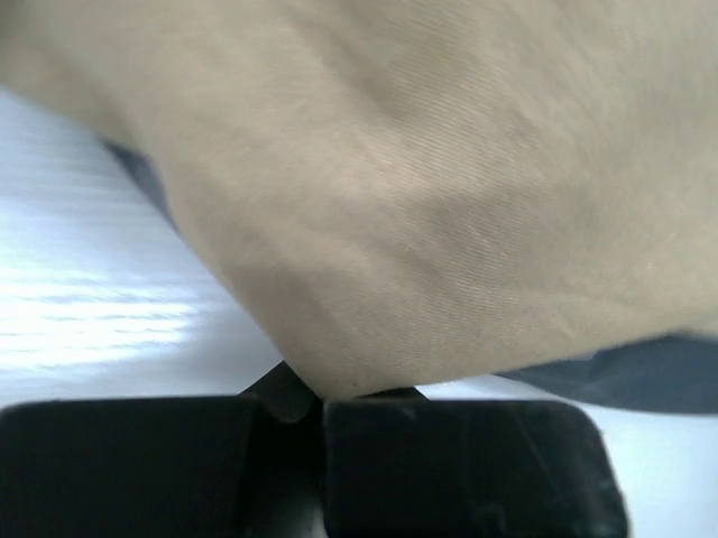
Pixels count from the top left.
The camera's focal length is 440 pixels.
the point at x=302, y=373 z-depth:
93 millimeters
depth reading for the point at x=281, y=93:
110 millimeters
sensor-to-point at x=116, y=280 distance:
132 millimeters
measured depth of the point at x=76, y=316:
127 millimeters
range to the point at x=412, y=185:
105 millimeters
range to the point at x=302, y=311:
104 millimeters
the point at x=659, y=396 depth from viewpoint:
182 millimeters
